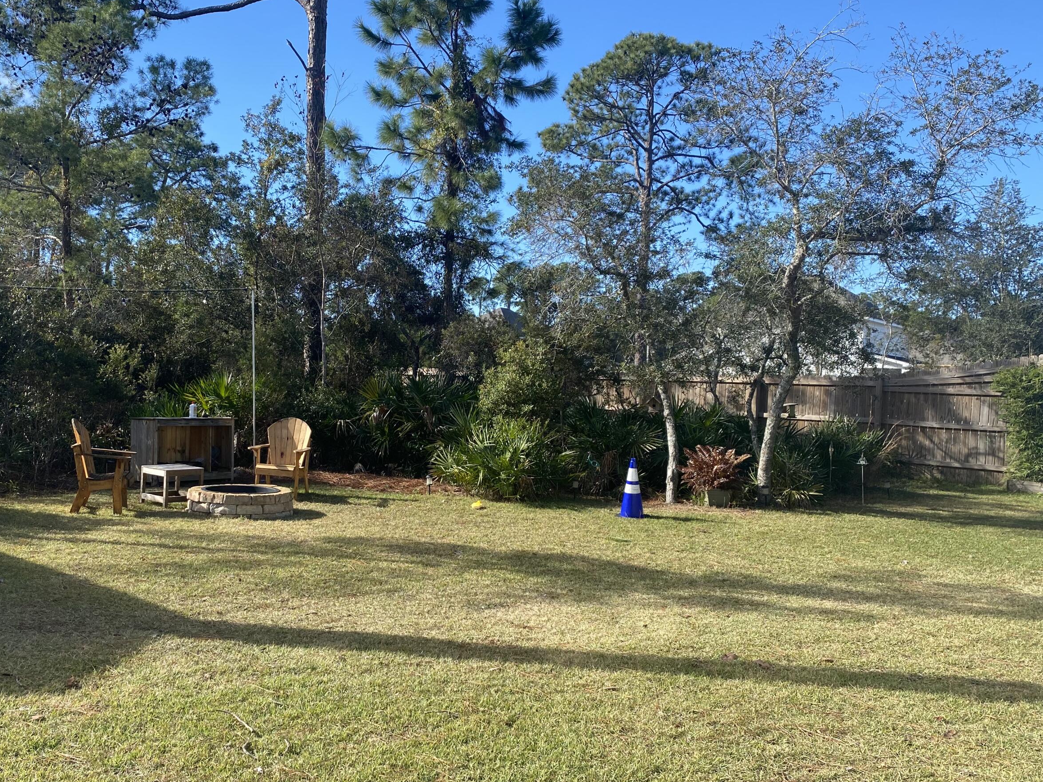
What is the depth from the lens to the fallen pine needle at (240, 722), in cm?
400.0
